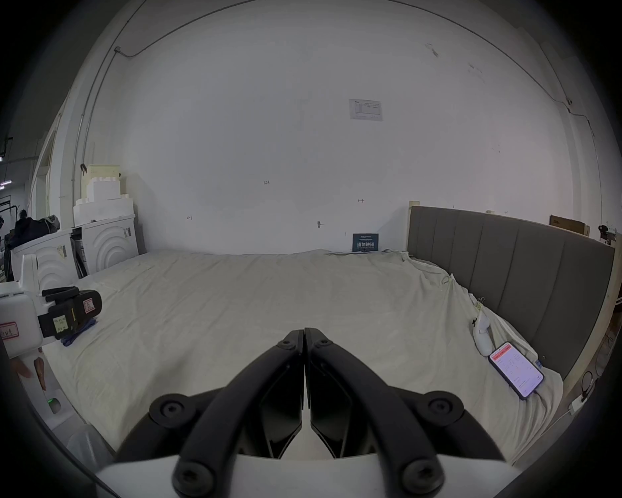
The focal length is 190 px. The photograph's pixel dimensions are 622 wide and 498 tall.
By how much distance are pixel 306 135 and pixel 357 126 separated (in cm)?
34.1

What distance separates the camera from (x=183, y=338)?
1.264ft

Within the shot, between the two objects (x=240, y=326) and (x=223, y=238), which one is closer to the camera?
(x=240, y=326)

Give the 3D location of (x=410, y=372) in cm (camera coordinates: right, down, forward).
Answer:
(20.3, 24.9, 29.7)

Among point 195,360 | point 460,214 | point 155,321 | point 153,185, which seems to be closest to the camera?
point 195,360

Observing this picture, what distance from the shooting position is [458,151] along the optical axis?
1021 millimetres

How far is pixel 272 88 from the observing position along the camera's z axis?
0.99 m

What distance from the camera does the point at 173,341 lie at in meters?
0.37

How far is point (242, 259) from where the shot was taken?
1.04 m

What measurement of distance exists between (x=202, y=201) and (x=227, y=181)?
0.25m

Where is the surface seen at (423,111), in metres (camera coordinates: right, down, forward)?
(0.817, -0.993, 0.971)

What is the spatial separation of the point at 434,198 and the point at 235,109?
5.051 feet

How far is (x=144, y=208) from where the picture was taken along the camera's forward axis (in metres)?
1.24

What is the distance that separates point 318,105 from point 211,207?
40.59 inches

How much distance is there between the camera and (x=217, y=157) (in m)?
1.13

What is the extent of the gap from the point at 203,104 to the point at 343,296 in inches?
63.87

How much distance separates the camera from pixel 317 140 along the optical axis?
108.3 cm

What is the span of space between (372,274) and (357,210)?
0.55m

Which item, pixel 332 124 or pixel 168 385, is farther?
pixel 332 124

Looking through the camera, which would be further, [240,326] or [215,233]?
[215,233]

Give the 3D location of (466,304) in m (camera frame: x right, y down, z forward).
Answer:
(0.485, 0.171, 0.443)

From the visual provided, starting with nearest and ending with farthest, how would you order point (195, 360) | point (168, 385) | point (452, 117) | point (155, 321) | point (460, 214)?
point (168, 385)
point (195, 360)
point (155, 321)
point (460, 214)
point (452, 117)

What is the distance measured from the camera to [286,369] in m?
0.07
